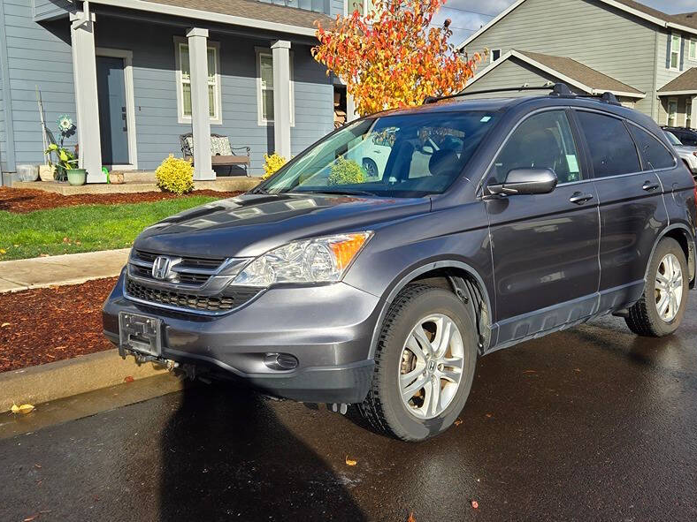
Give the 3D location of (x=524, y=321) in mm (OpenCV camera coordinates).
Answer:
(1021, 348, 4763)

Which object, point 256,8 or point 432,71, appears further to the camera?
point 256,8

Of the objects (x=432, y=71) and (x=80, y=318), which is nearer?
(x=80, y=318)

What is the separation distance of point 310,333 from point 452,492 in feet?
3.11

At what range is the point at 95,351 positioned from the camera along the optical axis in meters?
5.50

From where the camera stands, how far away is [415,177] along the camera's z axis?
4.73 meters

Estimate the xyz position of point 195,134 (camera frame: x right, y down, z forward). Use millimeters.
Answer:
(-3042, -2512, 16572)

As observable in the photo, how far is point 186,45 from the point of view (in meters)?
18.1

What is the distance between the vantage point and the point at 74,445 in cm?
431

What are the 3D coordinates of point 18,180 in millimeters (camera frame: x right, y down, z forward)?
(-6237, -1521, 15874)

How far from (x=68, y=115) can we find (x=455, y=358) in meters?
13.9

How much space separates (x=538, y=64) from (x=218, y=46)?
1925cm

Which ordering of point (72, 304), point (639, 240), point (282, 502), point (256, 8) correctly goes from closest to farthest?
point (282, 502)
point (639, 240)
point (72, 304)
point (256, 8)

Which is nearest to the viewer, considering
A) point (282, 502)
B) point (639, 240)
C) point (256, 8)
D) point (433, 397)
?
point (282, 502)

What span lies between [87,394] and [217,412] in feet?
3.20

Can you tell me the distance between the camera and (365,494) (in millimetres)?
3648

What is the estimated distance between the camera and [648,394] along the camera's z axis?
16.5 ft

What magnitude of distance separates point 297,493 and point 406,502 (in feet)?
1.59

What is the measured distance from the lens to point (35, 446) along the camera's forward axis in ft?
14.1

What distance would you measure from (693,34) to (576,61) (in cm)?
541

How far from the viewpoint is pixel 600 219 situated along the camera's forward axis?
5292 millimetres

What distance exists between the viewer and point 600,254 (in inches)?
209

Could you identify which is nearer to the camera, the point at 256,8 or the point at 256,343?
the point at 256,343
